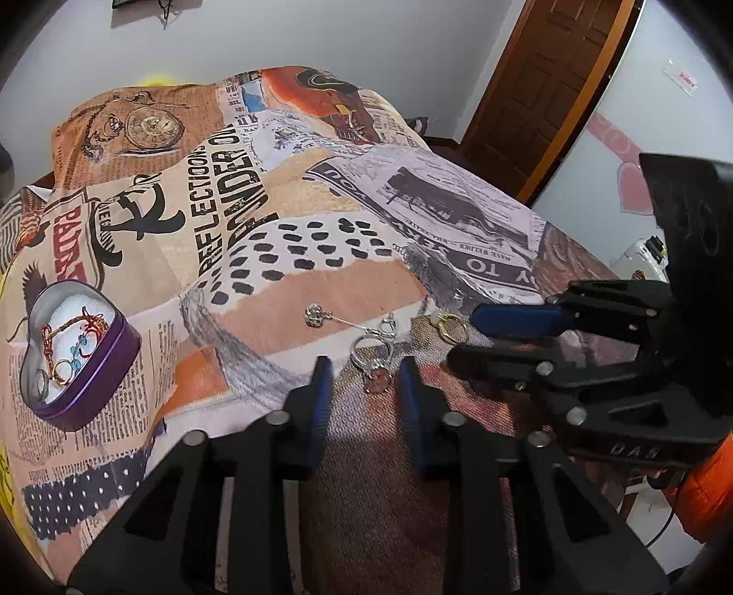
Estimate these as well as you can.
For my depth test, please say which of the spot at pixel x=526, y=223 and the spot at pixel x=148, y=374 is the farther object. Answer: The spot at pixel x=526, y=223
What depth would a depth sensor at the camera report for the spot at pixel x=147, y=354 in millimetres? Answer: About 137 mm
If I'm looking through this camera, how far away is the spot at pixel x=210, y=123 in millimetres? Answer: About 431 mm
Which is closer to the camera if you compare the spot at pixel x=313, y=351 and the spot at pixel x=398, y=431? Answer: The spot at pixel x=398, y=431
Judging from the image, how far is the spot at pixel x=398, y=431 from the spot at pixel x=370, y=426 in millimetres? Answer: About 12 mm
Is the spot at pixel x=370, y=426 out past 200 mm from the camera? Answer: No
